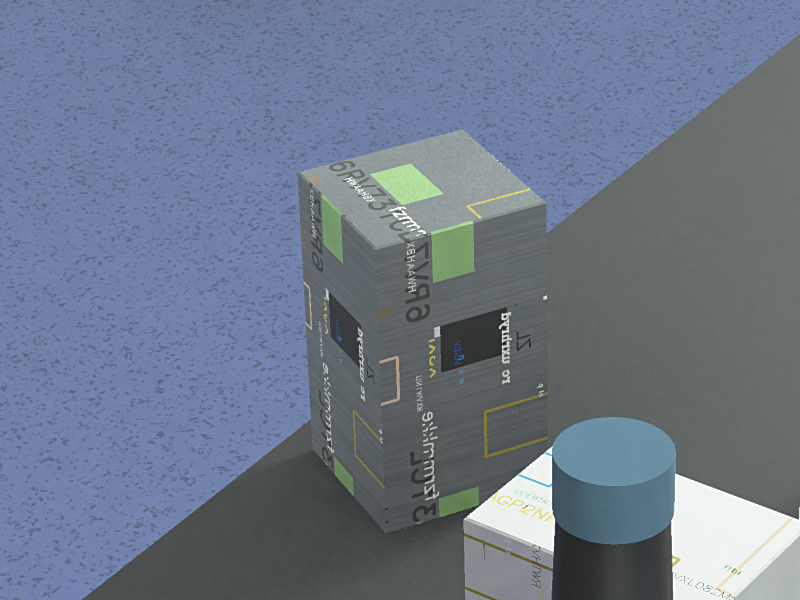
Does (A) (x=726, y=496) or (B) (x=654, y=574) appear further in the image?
(A) (x=726, y=496)

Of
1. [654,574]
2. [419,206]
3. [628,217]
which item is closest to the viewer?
[654,574]

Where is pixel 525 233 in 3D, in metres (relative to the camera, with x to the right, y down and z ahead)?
(0.050, -0.026, 1.165)

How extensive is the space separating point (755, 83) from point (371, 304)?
451 mm

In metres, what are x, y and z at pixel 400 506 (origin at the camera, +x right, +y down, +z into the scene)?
(0.000, 0.084, 1.200)

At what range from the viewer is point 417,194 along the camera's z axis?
1.170m

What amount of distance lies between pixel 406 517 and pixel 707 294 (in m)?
0.228

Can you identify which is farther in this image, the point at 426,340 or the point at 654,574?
the point at 426,340

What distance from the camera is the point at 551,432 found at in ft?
4.153

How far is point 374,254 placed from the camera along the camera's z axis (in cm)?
113.6

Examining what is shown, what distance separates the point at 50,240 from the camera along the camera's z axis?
311.4cm

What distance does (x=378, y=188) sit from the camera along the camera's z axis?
3.856 ft

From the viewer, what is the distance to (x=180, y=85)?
11.210 feet

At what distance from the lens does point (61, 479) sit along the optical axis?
2.730m

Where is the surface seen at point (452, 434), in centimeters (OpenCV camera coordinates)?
(2.1, 5.4, 119.5)

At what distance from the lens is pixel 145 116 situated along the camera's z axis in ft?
10.999

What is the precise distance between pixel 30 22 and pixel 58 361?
785 millimetres

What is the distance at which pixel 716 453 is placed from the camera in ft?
4.095

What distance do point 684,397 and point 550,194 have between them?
6.195ft

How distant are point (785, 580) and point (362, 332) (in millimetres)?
285

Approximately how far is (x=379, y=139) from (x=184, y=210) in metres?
0.257

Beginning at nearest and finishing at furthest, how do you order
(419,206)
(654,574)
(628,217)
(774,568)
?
(654,574), (774,568), (419,206), (628,217)
